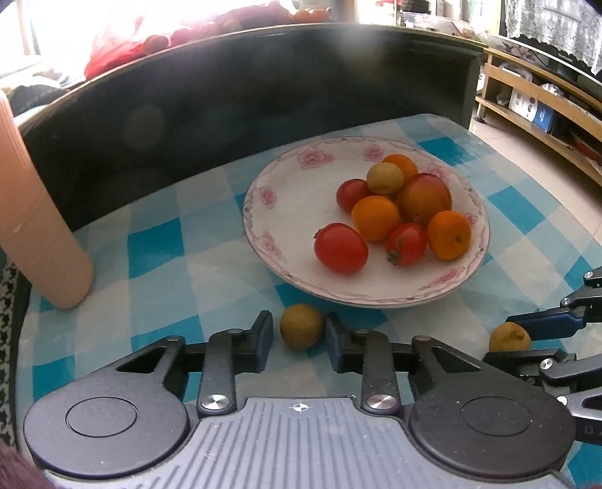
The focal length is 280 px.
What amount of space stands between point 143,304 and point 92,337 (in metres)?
0.053

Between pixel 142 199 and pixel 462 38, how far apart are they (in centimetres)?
45.2

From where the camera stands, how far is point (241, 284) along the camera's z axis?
0.633 feet

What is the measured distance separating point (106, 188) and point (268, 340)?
0.794 ft

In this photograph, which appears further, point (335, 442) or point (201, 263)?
point (201, 263)

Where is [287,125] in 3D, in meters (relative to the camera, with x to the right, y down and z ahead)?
(-0.014, -0.139, 0.282)

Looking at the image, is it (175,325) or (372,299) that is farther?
(175,325)

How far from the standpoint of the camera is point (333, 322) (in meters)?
0.130

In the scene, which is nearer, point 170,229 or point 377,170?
point 377,170

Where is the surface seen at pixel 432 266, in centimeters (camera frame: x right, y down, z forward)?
(9.0, 0.8, 17.6)

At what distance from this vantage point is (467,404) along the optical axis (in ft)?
0.178

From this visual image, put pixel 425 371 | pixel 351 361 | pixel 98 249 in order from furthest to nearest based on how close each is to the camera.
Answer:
1. pixel 98 249
2. pixel 351 361
3. pixel 425 371

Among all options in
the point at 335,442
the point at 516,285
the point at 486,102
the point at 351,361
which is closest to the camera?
the point at 335,442

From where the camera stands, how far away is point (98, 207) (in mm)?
248

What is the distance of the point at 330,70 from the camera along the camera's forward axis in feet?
0.817

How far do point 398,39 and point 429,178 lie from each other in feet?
0.643

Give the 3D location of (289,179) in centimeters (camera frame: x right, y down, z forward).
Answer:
(-0.9, -6.5, 23.7)

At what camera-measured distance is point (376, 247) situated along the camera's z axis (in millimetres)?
194

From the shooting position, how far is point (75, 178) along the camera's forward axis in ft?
0.688

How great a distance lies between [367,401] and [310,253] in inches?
5.42

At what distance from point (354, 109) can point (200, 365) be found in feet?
1.022

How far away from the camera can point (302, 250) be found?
0.644 ft

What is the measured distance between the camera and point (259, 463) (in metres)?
0.043
